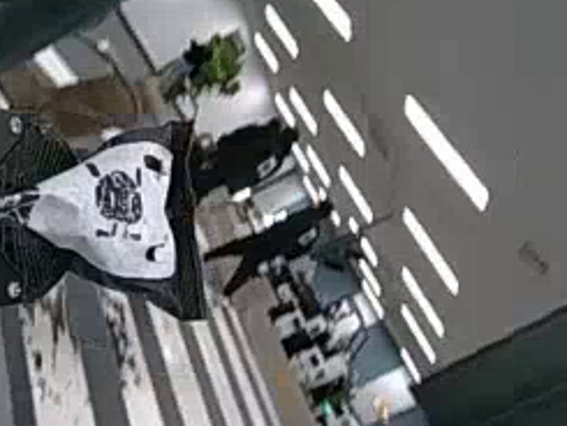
the depth at point (408,188)? No need to be exact.
Answer:
5.7 metres.
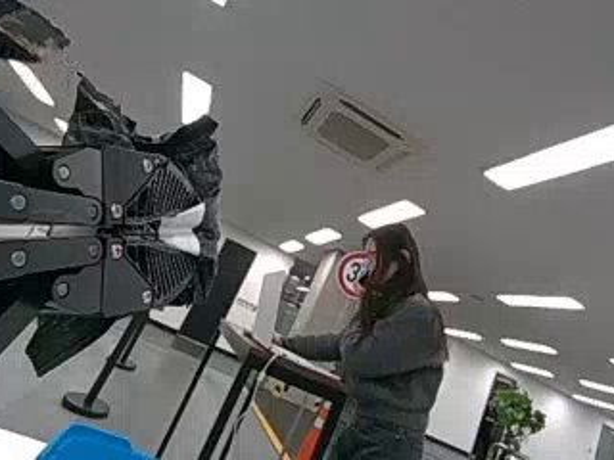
the depth at point (256,129)? No need to be exact.
Answer:
4.2 metres.
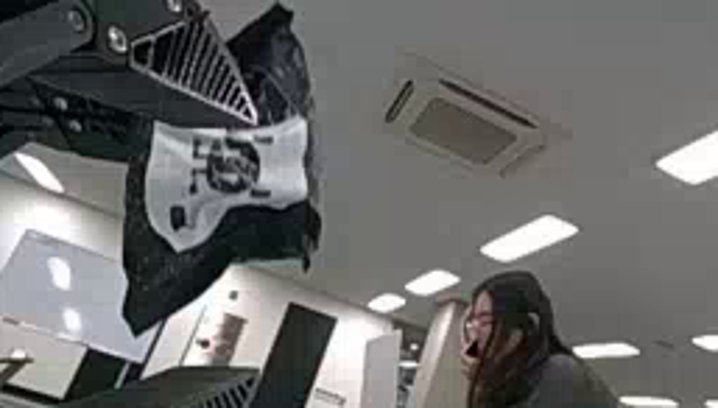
the depth at point (582,378)? No need to be exact.
Answer:
1.4 metres.
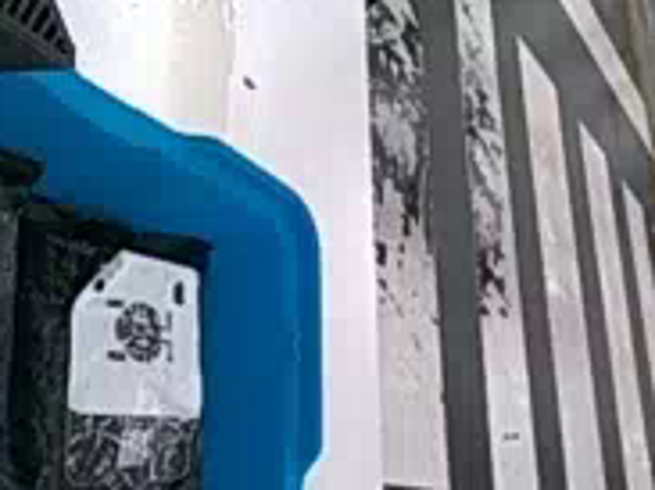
the depth at the smaller packet at (134,334)? No need to be exact.
Answer:
0.3 metres.
